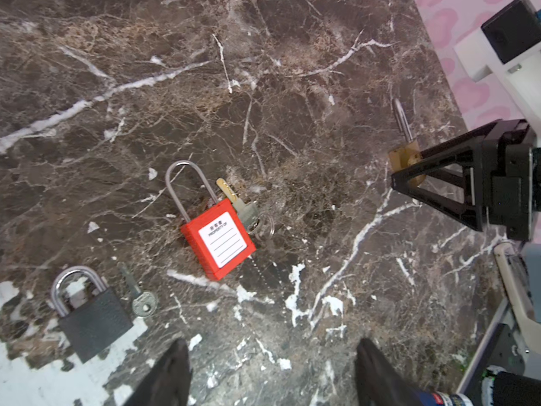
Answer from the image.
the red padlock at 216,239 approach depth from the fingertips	4.6 inches
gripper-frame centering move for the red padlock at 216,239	1.5 inches to the left and 1.6 inches down
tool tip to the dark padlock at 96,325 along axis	2.5 inches
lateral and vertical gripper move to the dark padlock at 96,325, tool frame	4.1 inches to the left and 2.4 inches down
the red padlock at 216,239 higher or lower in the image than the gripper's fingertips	higher
